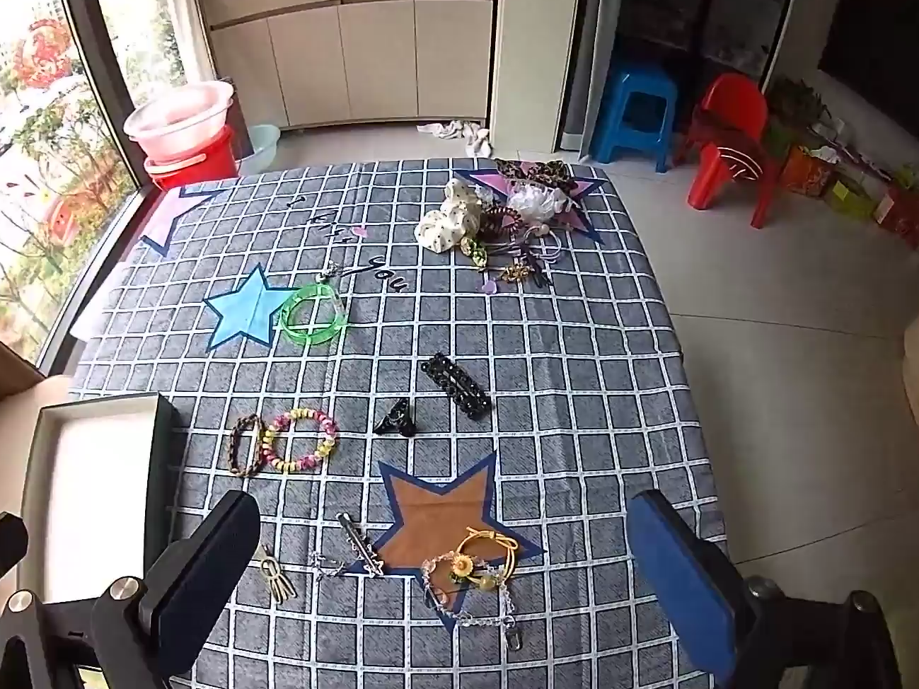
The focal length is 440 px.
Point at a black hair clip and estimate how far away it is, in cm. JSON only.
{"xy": [457, 385], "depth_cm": 43.1}
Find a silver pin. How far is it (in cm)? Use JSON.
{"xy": [359, 545], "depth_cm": 35.1}
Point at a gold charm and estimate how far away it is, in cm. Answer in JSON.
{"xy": [278, 573], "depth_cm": 33.4}
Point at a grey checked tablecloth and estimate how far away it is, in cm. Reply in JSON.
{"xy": [559, 384], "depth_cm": 43.7}
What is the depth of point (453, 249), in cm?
53.5
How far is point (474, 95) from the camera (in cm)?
155.7
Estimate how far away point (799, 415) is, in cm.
102.1
